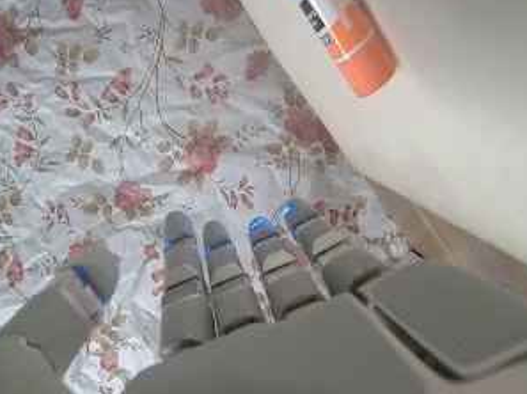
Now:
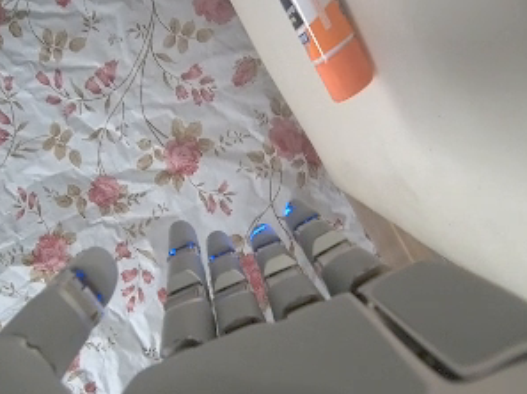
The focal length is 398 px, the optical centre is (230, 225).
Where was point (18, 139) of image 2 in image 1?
[42, 153]
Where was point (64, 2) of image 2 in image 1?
[75, 16]
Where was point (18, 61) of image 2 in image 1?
[36, 78]
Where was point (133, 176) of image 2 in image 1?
[155, 179]
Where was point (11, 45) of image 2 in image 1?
[28, 63]
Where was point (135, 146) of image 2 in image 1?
[155, 149]
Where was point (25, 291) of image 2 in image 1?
hidden
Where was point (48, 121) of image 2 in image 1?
[70, 133]
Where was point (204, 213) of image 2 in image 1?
[227, 209]
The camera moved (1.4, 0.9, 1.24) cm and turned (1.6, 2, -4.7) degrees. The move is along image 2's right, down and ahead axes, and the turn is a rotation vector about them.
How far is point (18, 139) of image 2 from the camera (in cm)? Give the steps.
Match in image 1: (42, 153)
Lens distortion: small, but non-square pixels can throw off triangulation
Depth by eye ≈ 58.4 cm
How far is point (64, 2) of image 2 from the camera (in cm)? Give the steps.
Match in image 1: (75, 16)
Lens distortion: small, but non-square pixels can throw off triangulation
Depth by eye ≈ 56.2 cm
